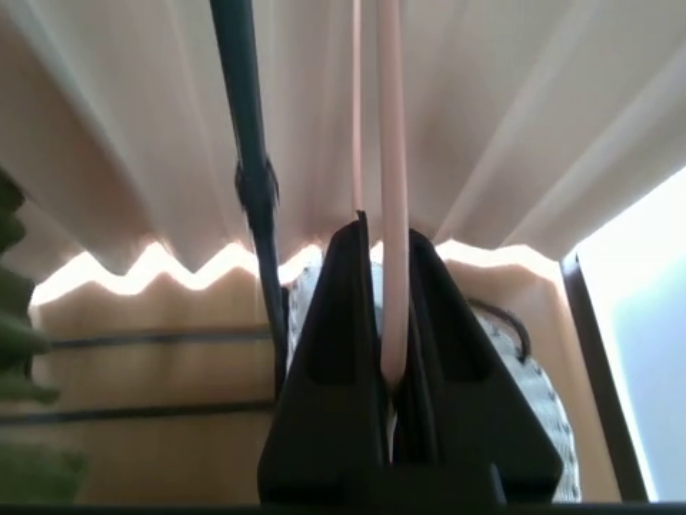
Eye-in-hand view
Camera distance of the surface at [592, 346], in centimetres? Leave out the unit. 110
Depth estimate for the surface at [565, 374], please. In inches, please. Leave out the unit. 44
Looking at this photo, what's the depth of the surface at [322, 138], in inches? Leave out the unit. 26
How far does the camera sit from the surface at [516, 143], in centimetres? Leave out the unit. 80
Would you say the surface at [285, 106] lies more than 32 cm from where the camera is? yes
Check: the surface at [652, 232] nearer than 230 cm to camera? yes
